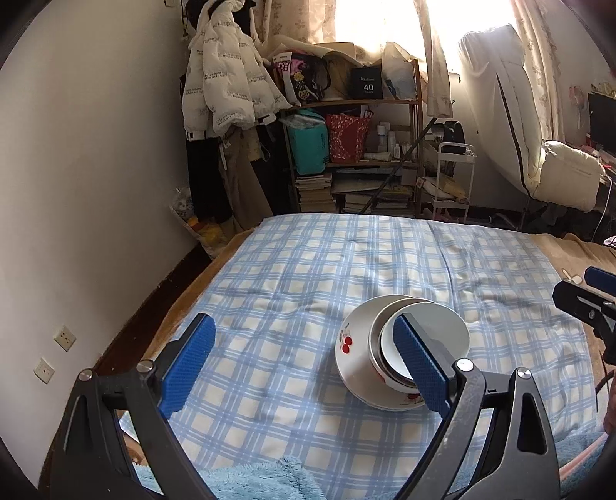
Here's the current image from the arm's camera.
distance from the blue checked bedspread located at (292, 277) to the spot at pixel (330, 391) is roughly 9.8 in
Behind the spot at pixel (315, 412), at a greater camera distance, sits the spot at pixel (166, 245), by 34.1 in.
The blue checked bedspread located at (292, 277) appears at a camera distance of 19.1 in.
